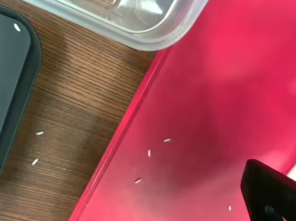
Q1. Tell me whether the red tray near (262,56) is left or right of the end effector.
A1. Right.

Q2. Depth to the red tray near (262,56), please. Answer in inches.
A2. It's roughly 9.2 in from the lens.

